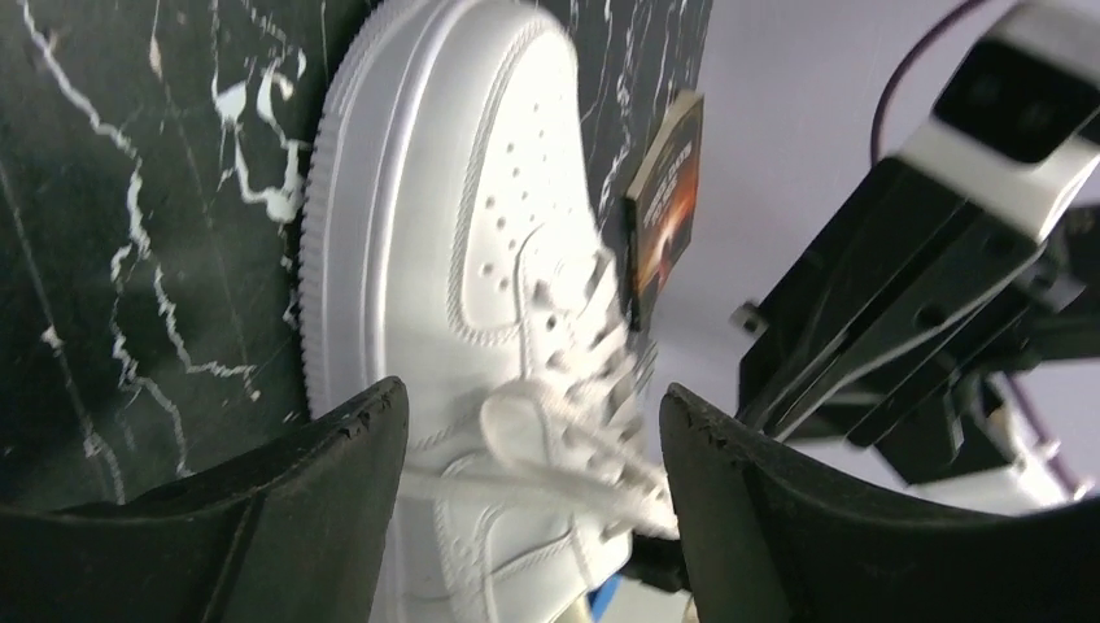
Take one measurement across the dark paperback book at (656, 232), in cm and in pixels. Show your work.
True size ~ 25.2 cm
Edge pixels: (644, 332), (673, 100)
Apparent size = sqrt((673 - 644)**2 + (332 - 100)**2) = 234 px
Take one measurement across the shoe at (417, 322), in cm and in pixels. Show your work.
True size ~ 10.8 cm
Edge pixels: (303, 347), (615, 279)
Apparent size = sqrt((615 - 303)**2 + (347 - 279)**2) = 319 px
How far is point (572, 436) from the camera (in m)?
0.19
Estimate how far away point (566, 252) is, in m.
0.18
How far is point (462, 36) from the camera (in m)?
0.16
